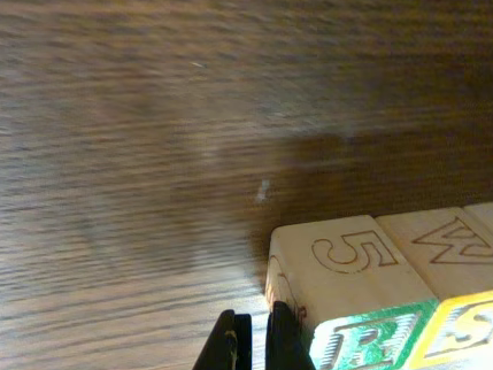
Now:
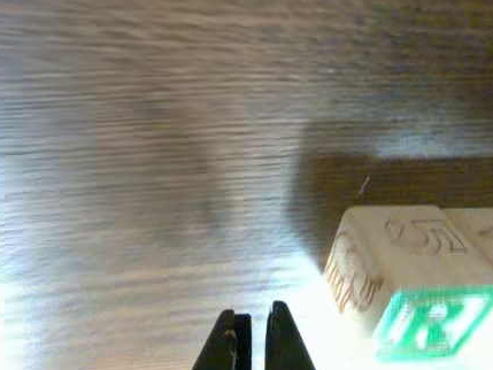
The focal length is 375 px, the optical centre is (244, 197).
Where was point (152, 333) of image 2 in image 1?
[56, 367]
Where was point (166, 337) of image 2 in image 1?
[74, 369]
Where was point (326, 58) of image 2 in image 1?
[189, 49]
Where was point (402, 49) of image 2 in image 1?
[277, 36]
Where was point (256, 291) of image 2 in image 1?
[167, 311]
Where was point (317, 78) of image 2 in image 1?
[183, 73]
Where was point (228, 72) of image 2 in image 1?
[73, 71]
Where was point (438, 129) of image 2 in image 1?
[335, 123]
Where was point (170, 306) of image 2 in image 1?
[70, 336]
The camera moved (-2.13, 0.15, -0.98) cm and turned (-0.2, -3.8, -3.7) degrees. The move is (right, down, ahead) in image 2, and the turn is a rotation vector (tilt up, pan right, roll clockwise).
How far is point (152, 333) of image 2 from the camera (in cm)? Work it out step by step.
In image 1: (56, 367)
Lens distortion: small
Without the rotation = (56, 367) rotated by (0.2, 3.8, 3.7) degrees = (76, 349)
Disparity in x = 76 − 152 = -76 px
Pixels from centre = 76 − 244 = -168 px
Depth = (focal length × move right − pixels from centre × move ahead) ÷ disparity = (375 × (-2.13) − (-168) × (-0.98)) ÷ (-76) = (-798.75 − 164.64) ÷ (-76) = -963.39 ÷ (-76) = 12.7 cm
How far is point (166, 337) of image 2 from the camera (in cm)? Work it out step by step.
In image 1: (74, 369)
Lens distortion: small
Without the rotation = (74, 369) rotated by (0.2, 3.8, 3.7) degrees = (93, 352)
Disparity in x = 93 − 166 = -73 px
Pixels from centre = 93 − 244 = -151 px
Depth = (focal length × move right − pixels from centre × move ahead) ÷ disparity = (375 × (-2.13) − (-151) × (-0.98)) ÷ (-73) = (-798.75 − 147.98) ÷ (-73) = -946.73 ÷ (-73) = 13.0 cm
